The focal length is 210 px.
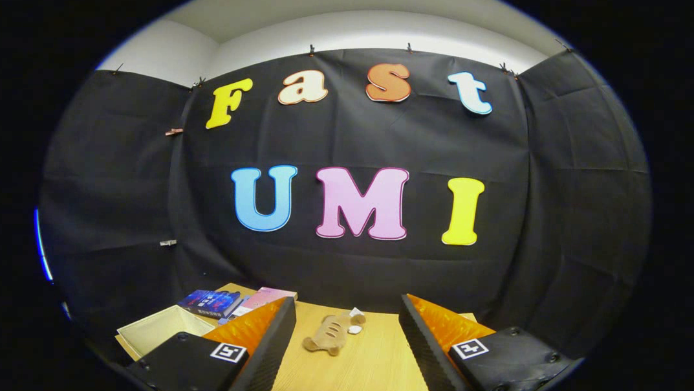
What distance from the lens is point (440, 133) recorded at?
73.7 cm

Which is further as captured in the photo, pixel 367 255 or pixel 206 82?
pixel 206 82

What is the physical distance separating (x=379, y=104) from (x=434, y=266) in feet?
2.544

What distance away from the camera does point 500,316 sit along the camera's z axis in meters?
0.663

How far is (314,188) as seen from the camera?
0.832 metres

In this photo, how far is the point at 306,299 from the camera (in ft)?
2.819

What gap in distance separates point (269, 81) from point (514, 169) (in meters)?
1.196

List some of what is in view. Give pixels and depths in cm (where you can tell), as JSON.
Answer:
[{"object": "plush toy", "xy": [330, 335], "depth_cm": 48.0}, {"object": "storage box", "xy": [153, 330]}, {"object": "wooden table", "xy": [356, 390]}]

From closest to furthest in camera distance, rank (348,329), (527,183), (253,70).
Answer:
(348,329), (527,183), (253,70)

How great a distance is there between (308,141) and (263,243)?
550 mm

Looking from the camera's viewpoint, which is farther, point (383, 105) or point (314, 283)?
point (314, 283)

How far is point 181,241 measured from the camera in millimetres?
923

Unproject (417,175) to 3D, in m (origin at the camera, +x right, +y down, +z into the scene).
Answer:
(0.264, -0.089, 0.767)

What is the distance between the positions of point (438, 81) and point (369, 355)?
1151 millimetres

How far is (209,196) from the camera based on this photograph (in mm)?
940

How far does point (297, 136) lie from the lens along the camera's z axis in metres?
0.831

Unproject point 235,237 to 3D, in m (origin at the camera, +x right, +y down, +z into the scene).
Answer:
(-0.548, 0.225, 0.922)

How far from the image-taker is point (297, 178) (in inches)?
33.17
